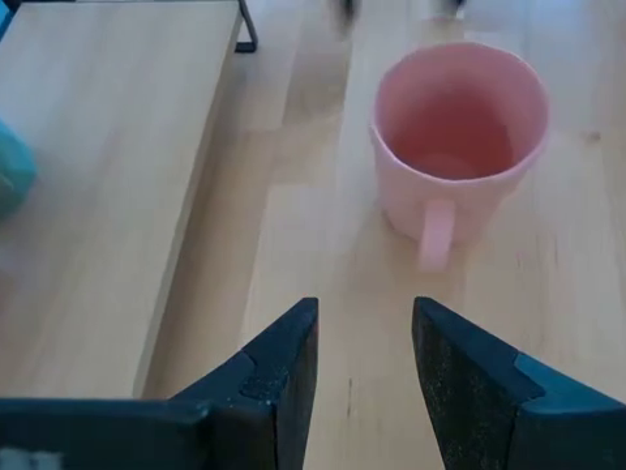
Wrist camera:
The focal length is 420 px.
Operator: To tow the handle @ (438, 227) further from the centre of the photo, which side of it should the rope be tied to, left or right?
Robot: right
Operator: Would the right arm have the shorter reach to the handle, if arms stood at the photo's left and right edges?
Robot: yes
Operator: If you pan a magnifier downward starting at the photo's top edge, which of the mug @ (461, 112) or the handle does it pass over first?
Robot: the mug
